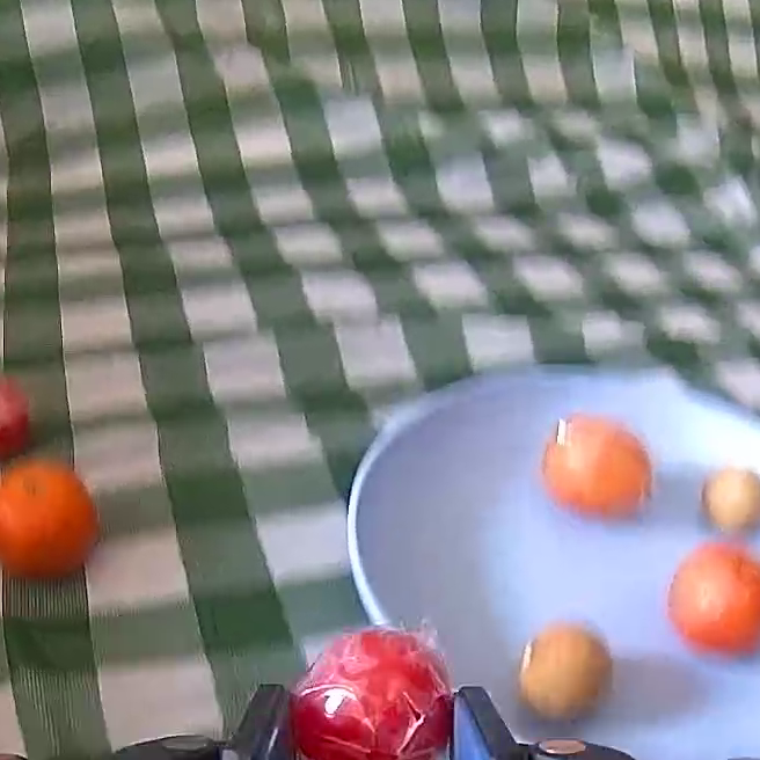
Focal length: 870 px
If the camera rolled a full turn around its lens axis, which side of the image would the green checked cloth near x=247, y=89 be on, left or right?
left
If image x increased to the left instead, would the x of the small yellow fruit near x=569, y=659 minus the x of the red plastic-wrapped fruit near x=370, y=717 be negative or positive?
negative
